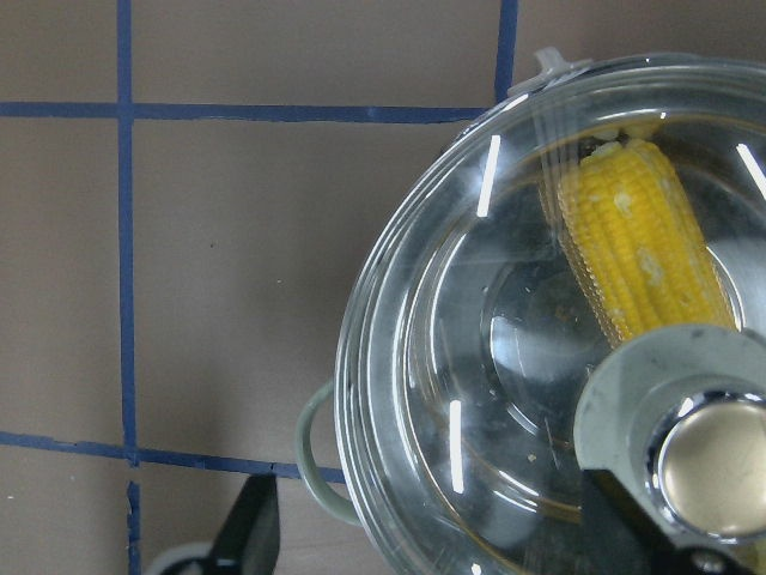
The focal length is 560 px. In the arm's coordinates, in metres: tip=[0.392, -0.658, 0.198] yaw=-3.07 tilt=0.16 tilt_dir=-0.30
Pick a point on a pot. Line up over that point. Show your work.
Pot: at (493, 380)
Spot straight below the gripper: (447, 378)
Gap right in the picture ≈ 0.025 m
Gap up in the picture ≈ -0.003 m
Picture right, in the arm's axes = (cos(yaw), sin(yaw)) = (cos(-3.07), sin(-3.07)) = (-0.997, -0.072)
Picture up, in the arm's axes = (-sin(yaw), cos(yaw)) = (0.072, -0.997)
Move = gap right · picture right + gap up · picture up = 0.025 · (-0.997, -0.072) + (-0.003) · (0.072, -0.997) = (-0.025, 0.001) m
New position = tip + move = (0.392, -0.658) + (-0.025, 0.001) = (0.367, -0.657) m
Distance to move = √((-0.025)² + 0.001²) = 0.025 m
Already lined up (within 0.02 m)? 0.025 ≥ 0.02, so no
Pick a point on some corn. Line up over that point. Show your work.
Corn: at (631, 238)
Spot straight below the gripper: (447, 378)
Gap right in the picture ≈ 0.081 m
Gap up in the picture ≈ 0.072 m
Picture right, in the arm's axes = (cos(yaw), sin(yaw)) = (cos(-3.07), sin(-3.07)) = (-0.997, -0.072)
Picture up, in the arm's axes = (-sin(yaw), cos(yaw)) = (0.072, -0.997)
Move = gap right · picture right + gap up · picture up = 0.081 · (-0.997, -0.072) + 0.072 · (0.072, -0.997) = (-0.076, -0.078) m
New position = tip + move = (0.392, -0.658) + (-0.076, -0.078) = (0.316, -0.736) m
Distance to move = √((-0.076)² + (-0.078)²) = 0.109 m
Already lined up (within 0.02 m)? 0.109 ≥ 0.02, so no
